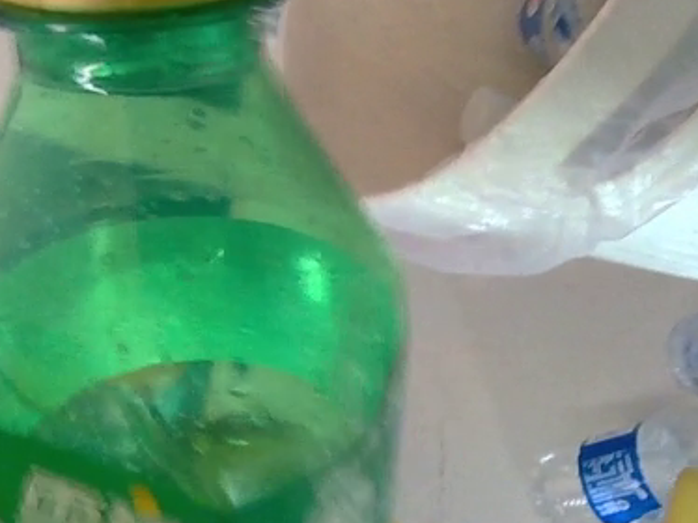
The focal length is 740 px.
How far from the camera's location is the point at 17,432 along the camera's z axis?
0.275 ft

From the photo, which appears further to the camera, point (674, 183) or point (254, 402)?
point (674, 183)

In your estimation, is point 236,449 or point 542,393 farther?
point 542,393

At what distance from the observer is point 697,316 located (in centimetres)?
43.4

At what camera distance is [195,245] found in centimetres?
8.6

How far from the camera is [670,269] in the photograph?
338mm

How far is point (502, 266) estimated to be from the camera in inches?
11.45

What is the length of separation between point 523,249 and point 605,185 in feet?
0.142

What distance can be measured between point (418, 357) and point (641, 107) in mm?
532

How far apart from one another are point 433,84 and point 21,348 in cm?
35.7

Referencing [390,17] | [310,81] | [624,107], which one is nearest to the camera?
[624,107]

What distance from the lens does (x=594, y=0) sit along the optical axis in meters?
0.313

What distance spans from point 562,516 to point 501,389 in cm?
12.2

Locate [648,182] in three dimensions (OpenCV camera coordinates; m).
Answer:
(0.092, -0.024, 0.229)

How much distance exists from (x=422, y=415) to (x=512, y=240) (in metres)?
0.463

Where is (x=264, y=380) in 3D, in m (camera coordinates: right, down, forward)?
(-0.010, 0.014, 0.088)

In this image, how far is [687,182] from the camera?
23.1cm

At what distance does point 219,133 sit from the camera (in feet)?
0.293

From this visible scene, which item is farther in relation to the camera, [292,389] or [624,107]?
[624,107]

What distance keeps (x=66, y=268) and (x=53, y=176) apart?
1.1 cm

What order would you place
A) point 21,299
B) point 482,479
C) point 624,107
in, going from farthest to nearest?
point 482,479
point 624,107
point 21,299

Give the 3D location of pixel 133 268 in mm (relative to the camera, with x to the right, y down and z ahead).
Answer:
(-25, 1, 85)

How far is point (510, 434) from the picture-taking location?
59.5 centimetres
